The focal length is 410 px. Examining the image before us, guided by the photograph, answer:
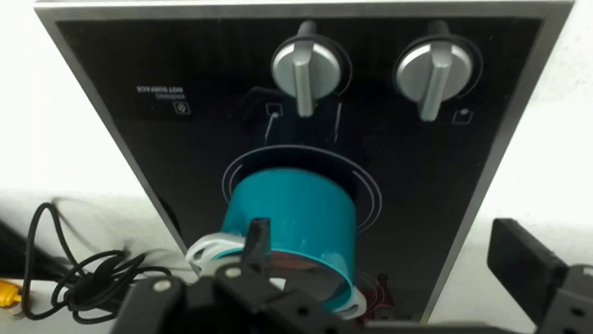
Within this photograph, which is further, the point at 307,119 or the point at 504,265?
the point at 307,119

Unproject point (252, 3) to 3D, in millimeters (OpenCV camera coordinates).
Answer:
(-24, -89, 224)

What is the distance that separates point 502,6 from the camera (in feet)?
0.674

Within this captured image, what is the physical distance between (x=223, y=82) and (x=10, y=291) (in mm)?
633

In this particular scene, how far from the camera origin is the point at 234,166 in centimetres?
33.8

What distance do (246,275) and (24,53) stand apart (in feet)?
0.866

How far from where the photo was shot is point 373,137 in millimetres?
289

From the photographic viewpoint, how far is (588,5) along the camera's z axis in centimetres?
20.4

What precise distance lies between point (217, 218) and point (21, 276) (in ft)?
1.034

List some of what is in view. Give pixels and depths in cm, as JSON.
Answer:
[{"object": "lid", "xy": [317, 283], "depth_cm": 31.7}]

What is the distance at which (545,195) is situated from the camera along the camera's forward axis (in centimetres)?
31.6

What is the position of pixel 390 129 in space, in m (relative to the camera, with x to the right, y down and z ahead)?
(0.065, -0.026, 0.280)

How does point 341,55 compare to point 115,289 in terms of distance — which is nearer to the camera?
point 341,55

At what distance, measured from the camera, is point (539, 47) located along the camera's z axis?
8.64 inches

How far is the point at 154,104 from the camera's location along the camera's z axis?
0.974 feet

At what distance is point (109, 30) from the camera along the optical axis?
253 millimetres

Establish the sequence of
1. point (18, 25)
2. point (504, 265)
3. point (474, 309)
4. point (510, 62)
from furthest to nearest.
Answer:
1. point (474, 309)
2. point (18, 25)
3. point (510, 62)
4. point (504, 265)

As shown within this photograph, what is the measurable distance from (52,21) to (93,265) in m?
0.394
